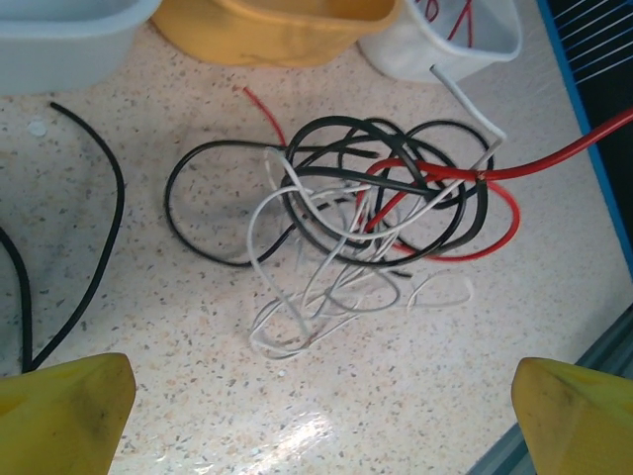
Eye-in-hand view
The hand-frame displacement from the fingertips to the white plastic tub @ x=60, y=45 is 3.6 inches left, 2.8 inches up and 3.2 inches forward.
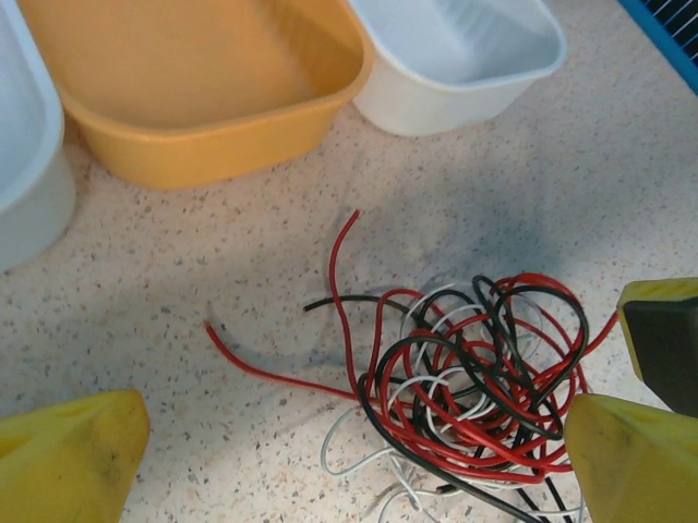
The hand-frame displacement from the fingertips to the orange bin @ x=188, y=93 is 4.1 inches left, 1.8 inches up and 8.3 inches forward.
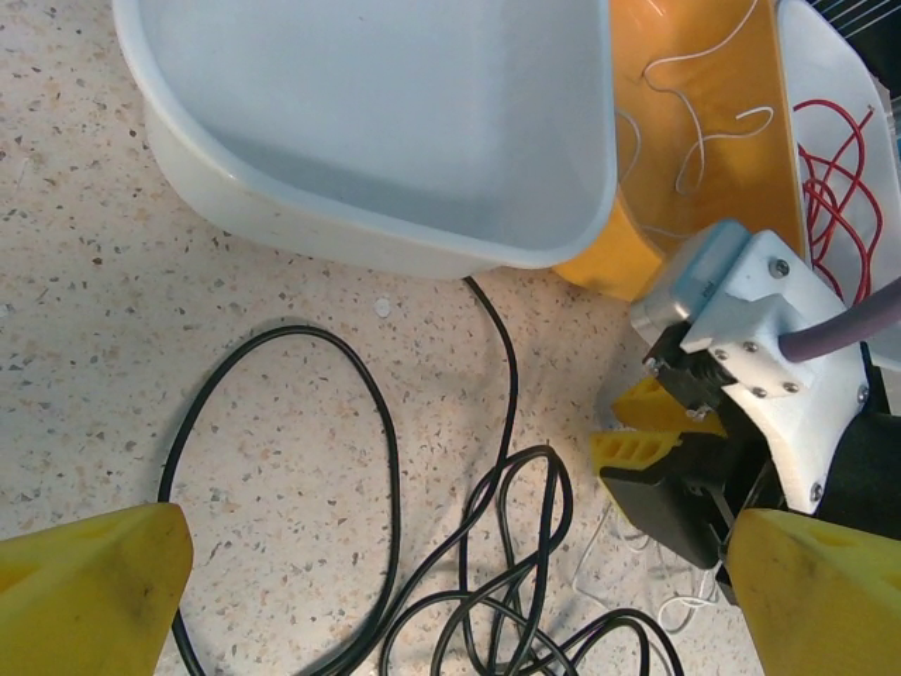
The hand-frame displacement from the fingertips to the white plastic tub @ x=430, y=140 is 0.5 inches left, 1.6 inches up and 7.3 inches forward.
